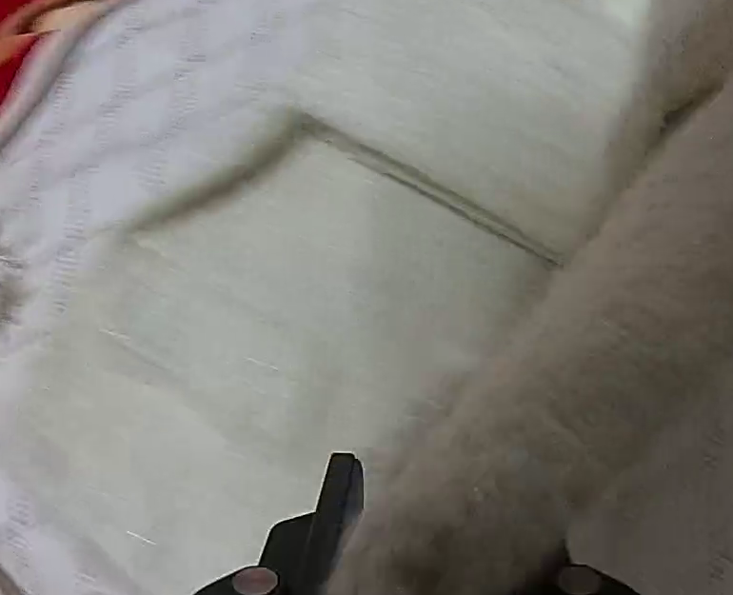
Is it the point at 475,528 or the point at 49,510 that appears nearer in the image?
the point at 475,528

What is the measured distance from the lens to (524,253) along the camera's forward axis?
1.023 feet

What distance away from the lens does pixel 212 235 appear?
334 mm

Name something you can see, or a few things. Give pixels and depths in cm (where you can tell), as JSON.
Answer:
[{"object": "fluffy cream-white garment", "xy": [671, 281]}, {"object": "white quilted cover", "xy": [103, 123], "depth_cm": 37.4}]

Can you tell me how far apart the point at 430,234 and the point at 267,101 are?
142 mm

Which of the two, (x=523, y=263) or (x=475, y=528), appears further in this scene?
(x=523, y=263)

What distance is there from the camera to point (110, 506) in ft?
0.927

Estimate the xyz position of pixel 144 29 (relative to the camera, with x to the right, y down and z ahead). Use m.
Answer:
(-0.176, -0.209, 0.401)

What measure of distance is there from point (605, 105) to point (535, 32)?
7.6 centimetres

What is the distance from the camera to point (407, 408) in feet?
0.948

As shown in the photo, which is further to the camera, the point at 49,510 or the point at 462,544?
the point at 49,510

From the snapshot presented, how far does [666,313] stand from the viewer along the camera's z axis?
0.067 m

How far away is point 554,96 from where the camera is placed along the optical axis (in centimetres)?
34.6

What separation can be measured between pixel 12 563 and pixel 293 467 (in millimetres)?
192

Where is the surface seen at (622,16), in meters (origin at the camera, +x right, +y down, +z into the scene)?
(0.183, -0.207, 0.364)

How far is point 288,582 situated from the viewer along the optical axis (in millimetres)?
77

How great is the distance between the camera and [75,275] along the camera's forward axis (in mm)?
331

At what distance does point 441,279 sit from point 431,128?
10.0cm
